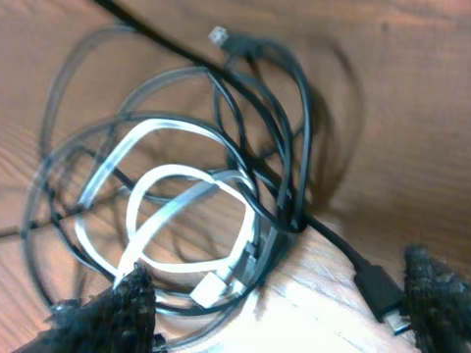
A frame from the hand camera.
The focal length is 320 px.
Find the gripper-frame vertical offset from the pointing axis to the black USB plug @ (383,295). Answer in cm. 2.3 down
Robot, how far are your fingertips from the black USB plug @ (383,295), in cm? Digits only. 5.5
